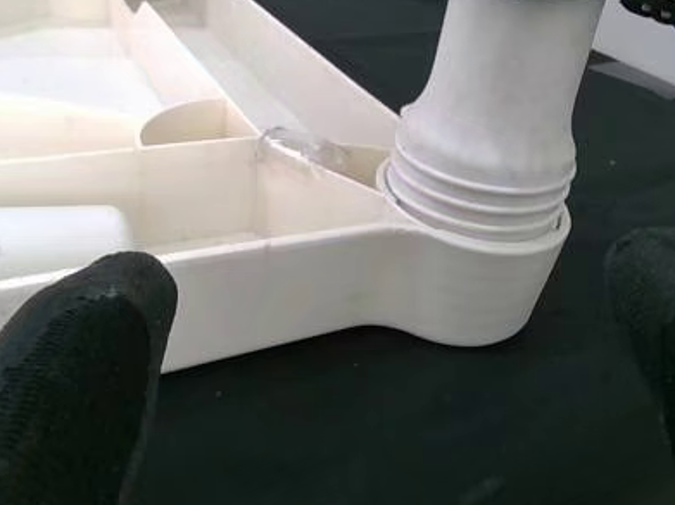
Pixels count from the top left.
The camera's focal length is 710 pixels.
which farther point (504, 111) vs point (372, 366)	point (372, 366)
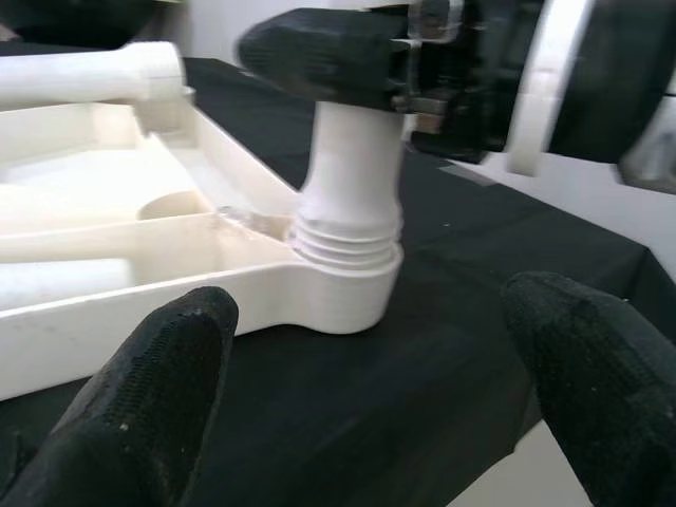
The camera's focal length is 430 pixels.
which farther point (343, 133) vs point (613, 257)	point (613, 257)
